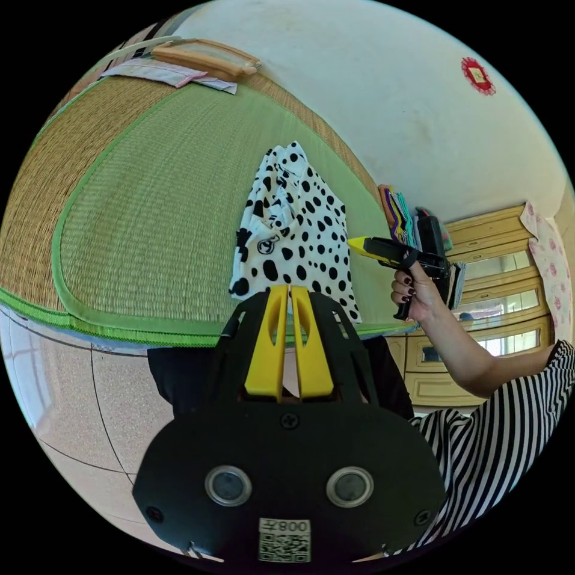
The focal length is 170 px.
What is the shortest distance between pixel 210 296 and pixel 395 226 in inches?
69.18

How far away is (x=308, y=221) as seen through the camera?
44.4 centimetres

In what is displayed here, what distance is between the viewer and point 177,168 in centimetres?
25.5

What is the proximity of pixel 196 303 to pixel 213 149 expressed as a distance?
38.1 cm

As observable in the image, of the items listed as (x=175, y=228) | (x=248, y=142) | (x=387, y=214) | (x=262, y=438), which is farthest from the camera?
(x=387, y=214)

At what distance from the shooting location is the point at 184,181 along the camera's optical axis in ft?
0.875

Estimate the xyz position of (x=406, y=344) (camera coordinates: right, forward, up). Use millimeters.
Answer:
(1843, 2130, -870)

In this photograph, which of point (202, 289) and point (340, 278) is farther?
point (340, 278)

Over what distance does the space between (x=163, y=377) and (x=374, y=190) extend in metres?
1.933

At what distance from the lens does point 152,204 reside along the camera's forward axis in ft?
0.724

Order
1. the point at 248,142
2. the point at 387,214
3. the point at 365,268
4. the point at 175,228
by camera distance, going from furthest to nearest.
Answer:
the point at 387,214 → the point at 365,268 → the point at 248,142 → the point at 175,228

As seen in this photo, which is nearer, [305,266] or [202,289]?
[202,289]

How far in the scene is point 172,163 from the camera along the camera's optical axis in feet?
0.812

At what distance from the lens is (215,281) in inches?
11.15

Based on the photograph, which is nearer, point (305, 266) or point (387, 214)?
point (305, 266)

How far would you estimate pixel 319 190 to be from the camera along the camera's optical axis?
0.520m

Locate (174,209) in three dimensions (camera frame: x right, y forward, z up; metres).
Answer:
(-0.206, 0.249, 0.144)

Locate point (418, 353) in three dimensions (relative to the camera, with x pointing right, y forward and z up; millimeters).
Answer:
(1969, 1967, -972)

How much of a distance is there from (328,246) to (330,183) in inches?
16.42

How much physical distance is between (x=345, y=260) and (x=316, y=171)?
0.428 meters

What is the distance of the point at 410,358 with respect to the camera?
6.687ft

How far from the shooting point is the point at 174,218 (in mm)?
249

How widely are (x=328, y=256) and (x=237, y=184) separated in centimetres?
32.1
